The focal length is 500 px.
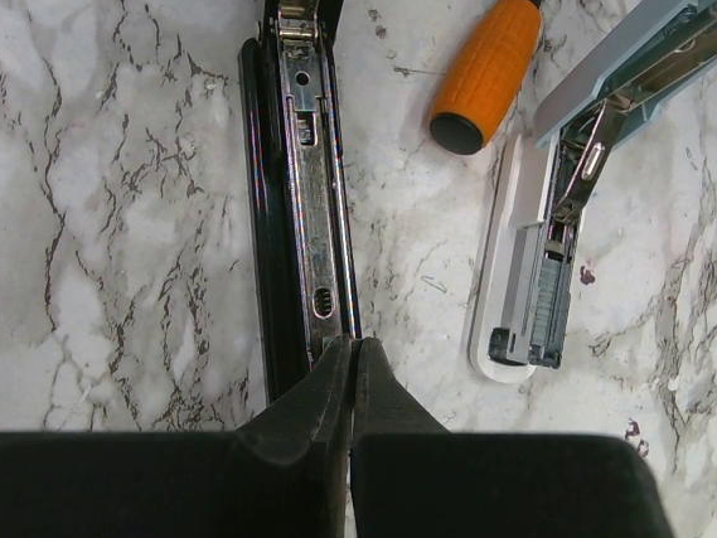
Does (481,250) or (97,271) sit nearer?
(97,271)

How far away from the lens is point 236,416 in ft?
0.575

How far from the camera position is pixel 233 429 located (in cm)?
17.5

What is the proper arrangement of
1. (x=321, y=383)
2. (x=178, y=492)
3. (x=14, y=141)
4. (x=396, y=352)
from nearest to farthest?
(x=178, y=492)
(x=321, y=383)
(x=14, y=141)
(x=396, y=352)

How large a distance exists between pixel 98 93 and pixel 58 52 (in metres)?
0.016

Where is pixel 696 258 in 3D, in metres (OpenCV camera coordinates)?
(0.172, -0.005, 0.242)

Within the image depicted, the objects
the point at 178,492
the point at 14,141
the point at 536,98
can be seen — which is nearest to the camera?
the point at 178,492

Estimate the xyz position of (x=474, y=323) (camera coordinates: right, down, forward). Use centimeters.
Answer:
(4.8, 2.3, 20.4)

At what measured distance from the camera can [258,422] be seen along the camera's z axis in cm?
8.5

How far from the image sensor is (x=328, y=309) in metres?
0.158

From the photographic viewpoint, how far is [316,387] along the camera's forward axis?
102 millimetres

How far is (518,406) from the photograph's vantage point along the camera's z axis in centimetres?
20.9

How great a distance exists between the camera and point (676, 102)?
0.789 feet

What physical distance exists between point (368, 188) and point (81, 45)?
106mm

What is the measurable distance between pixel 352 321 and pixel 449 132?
82 millimetres

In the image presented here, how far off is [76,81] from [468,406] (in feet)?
0.606

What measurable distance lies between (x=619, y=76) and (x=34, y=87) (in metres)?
0.188

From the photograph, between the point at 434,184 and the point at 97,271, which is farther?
the point at 434,184

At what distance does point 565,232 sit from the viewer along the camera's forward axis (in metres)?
0.187

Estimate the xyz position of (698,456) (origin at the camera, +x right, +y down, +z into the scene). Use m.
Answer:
(0.175, 0.096, 0.240)

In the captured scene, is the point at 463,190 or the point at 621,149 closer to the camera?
the point at 463,190

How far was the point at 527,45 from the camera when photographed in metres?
0.188

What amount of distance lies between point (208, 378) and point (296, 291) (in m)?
0.048
